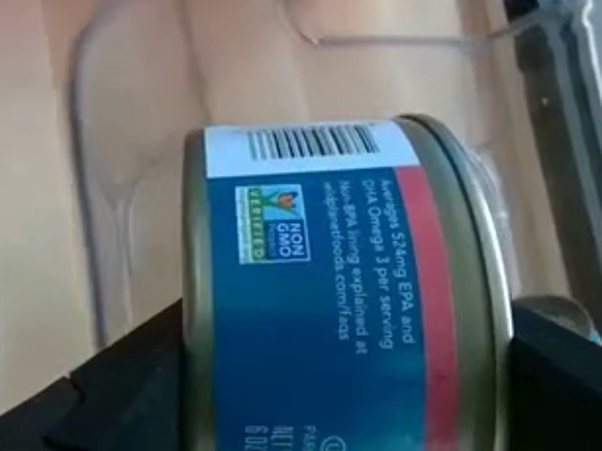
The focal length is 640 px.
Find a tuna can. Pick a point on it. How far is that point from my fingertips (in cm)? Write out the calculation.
Where the fingertips would meet: pixel (351, 329), depth ≈ 10.9 cm
Tuna can: pixel (342, 332), depth ≈ 8.2 cm
Ahead = object depth - fingertip depth = 8.2 - 10.9 = -2.7 cm
Right of the fingertips ≈ -0.4 cm
Down from the fingertips ≈ -0.4 cm
Total distance = √(ahead² + right² + down²) = √((-2.7)² + (-0.4)² + (-0.4)²) = 2.8 cm
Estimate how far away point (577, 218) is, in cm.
25.4
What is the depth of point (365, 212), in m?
0.089
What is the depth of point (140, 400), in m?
0.071
